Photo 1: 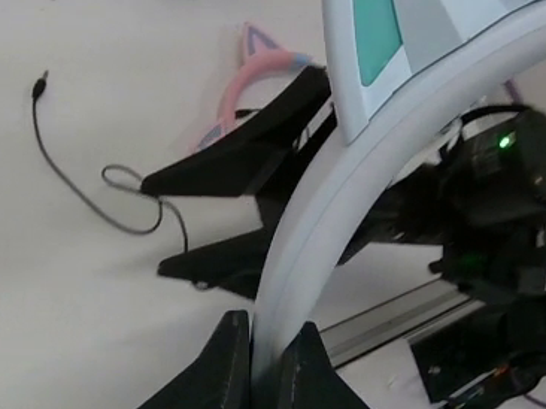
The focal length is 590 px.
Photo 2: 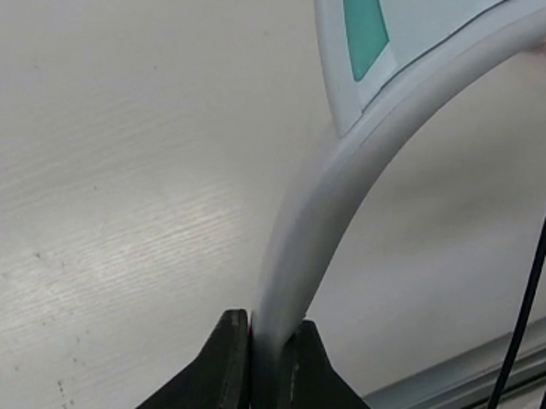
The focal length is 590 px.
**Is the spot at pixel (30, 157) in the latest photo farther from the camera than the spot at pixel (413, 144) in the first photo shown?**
Yes.

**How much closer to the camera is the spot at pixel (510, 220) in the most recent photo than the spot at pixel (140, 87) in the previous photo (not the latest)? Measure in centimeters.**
16.4

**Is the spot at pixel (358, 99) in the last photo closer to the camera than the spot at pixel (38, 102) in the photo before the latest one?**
Yes.

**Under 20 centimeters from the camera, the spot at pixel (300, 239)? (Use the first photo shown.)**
Yes.

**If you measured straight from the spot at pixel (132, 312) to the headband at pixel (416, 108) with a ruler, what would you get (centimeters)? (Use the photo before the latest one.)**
42.9

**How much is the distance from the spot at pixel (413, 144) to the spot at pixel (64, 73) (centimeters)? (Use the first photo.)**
48.7

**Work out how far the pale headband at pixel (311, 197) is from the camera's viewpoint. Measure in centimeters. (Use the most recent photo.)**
11.5

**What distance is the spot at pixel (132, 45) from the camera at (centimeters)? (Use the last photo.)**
40.6

